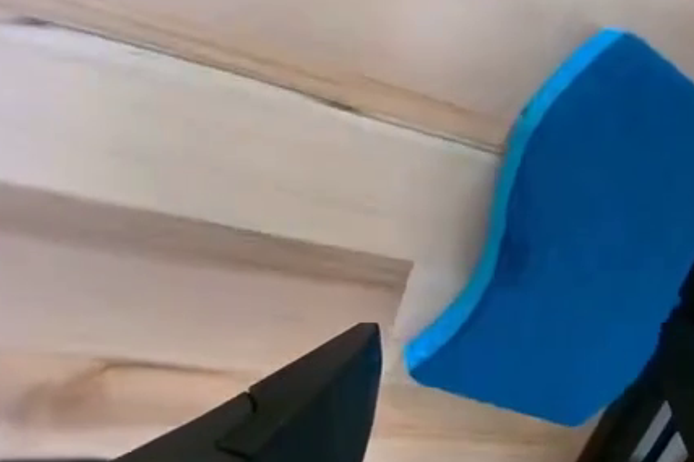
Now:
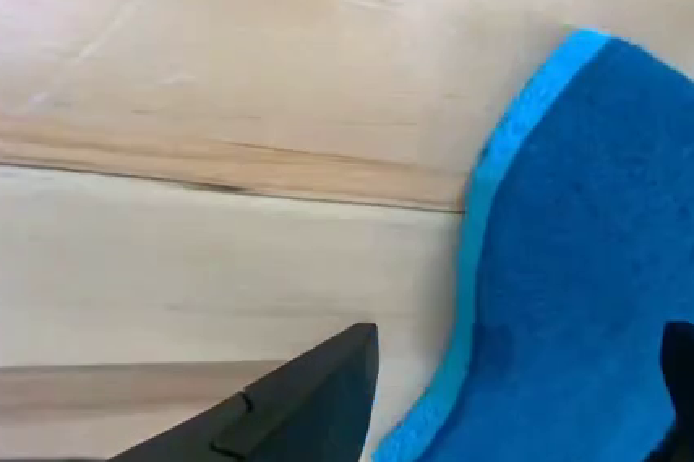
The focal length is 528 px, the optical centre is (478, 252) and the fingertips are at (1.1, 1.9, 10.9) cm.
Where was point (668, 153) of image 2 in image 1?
[661, 129]
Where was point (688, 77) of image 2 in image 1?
[687, 76]
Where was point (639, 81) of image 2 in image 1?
[648, 69]
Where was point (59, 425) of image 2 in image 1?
[202, 269]
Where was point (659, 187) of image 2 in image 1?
[653, 151]
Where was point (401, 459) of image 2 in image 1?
[430, 346]
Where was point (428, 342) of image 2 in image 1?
[463, 256]
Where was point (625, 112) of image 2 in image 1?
[634, 90]
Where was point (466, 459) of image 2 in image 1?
[481, 353]
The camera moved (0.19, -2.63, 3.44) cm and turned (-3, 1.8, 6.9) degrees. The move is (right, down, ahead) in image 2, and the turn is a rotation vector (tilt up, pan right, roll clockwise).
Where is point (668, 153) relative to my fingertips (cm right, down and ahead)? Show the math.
In image 1: (661, 129)
Lens distortion: small
Without the rotation = (661, 129) rotated by (3, -1.8, -6.9) degrees = (627, 81)
Disparity in y = 81 − 153 = -72 px
Pixels from centre = 81 − 252 = -171 px
Depth = (focal length × move down − pixels from centre × move ahead) ÷ disparity = (528 × (-2.63) − (-171) × 3.44) ÷ (-72) = (-1388.64 − (-588.24)) ÷ (-72) = -800.4 ÷ (-72) = 11.1 cm
Right of the camera = (x − centre x) × depth ÷ focal length = (668 − 478) × 11.1 ÷ 528 = 4.0 cm
Down from the camera = (y − centre y) × depth ÷ focal length = (153 − 252) × 11.1 ÷ 528 = -2.1 cm
Offset = (right, down, depth) − fingertips = (4.0, -2.1, 11.1) − (1.1, 1.9, 10.9) = (2.9, -4.0, 0.2) cm
Would closing now pinch that exact spot? no
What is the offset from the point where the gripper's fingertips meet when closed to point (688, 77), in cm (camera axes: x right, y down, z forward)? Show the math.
In image 1: (687, 76)
Lens distortion: small
Without the rotation = (687, 76) rotated by (3, -1.8, -6.9) degrees = (648, 24)
Disparity in y = 24 − 77 = -53 px
Pixels from centre = 24 − 252 = -228 px
Depth = (focal length × move down − pixels from centre × move ahead) ÷ disparity = (528 × (-2.63) − (-228) × 3.44) ÷ (-53) = (-1388.64 − (-784.32)) ÷ (-53) = -604.32 ÷ (-53) = 11.4 cm
Right of the camera = (x − centre x) × depth ÷ focal length = (688 − 478) × 11.4 ÷ 528 = 4.5 cm
Down from the camera = (y − centre y) × depth ÷ focal length = (77 − 252) × 11.4 ÷ 528 = -3.8 cm
Offset = (right, down, depth) − fingertips = (4.5, -3.8, 11.4) − (1.1, 1.9, 10.9) = (3.4, -5.7, 0.5) cm
Would closing now pinch that exact spot? no
